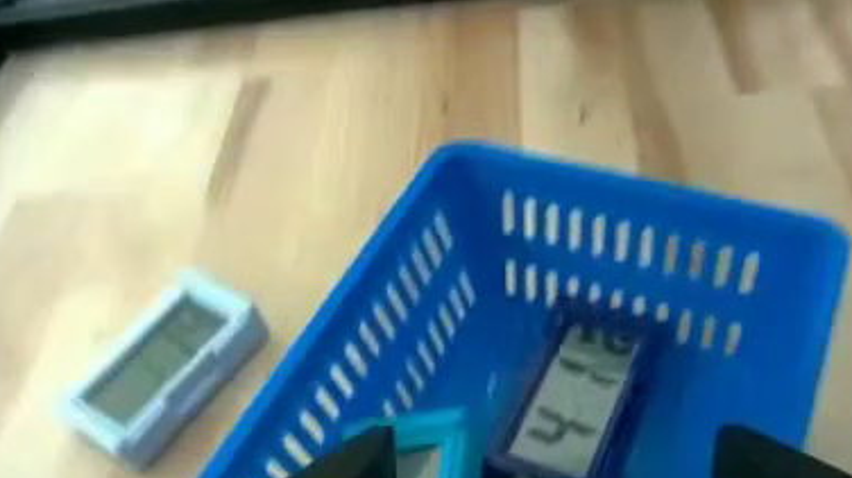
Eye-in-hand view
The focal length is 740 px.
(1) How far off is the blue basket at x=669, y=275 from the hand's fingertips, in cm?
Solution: about 10.7cm
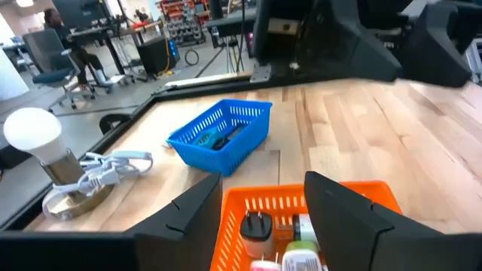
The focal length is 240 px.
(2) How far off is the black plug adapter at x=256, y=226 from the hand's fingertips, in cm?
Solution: about 13.6cm
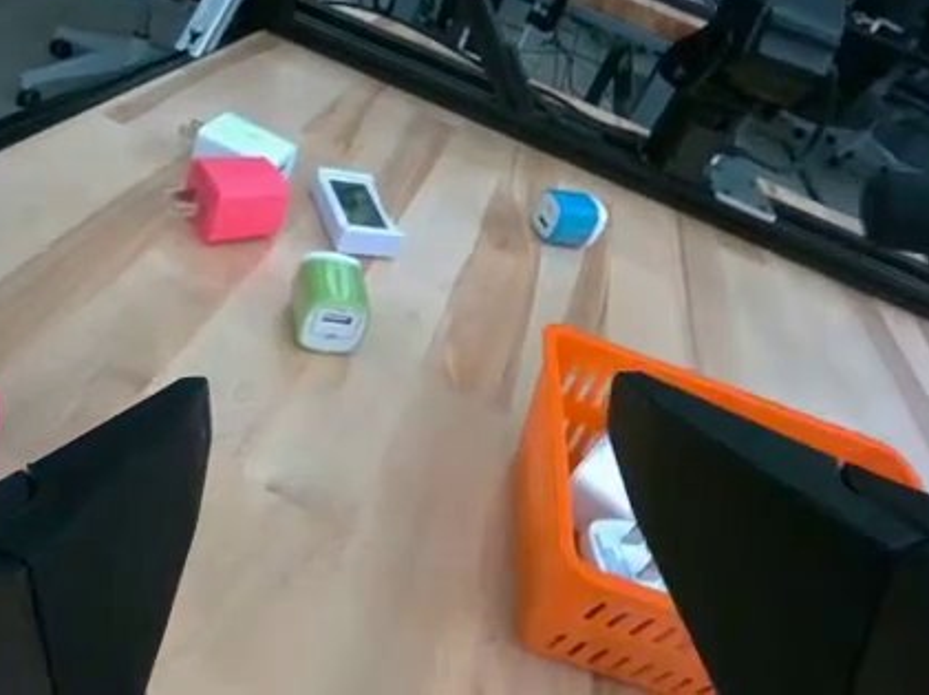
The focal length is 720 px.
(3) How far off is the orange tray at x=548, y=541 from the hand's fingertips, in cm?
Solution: about 12.9cm
